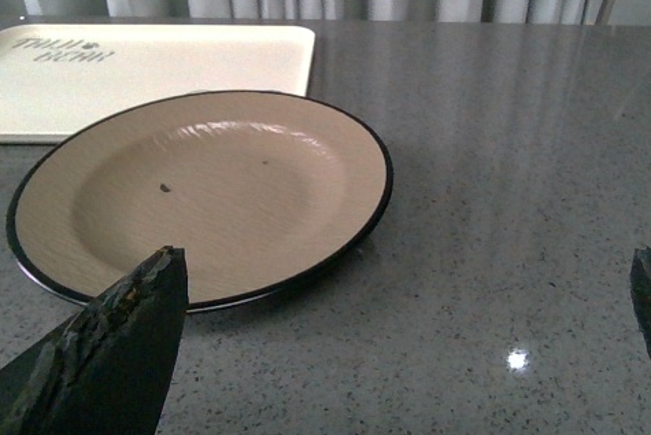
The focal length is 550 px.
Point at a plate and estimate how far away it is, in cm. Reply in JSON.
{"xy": [262, 183], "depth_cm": 37.1}
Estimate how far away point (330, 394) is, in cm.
25.7
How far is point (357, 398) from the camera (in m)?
0.255
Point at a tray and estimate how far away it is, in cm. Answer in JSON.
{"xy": [37, 83], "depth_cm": 55.0}
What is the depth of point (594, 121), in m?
0.497
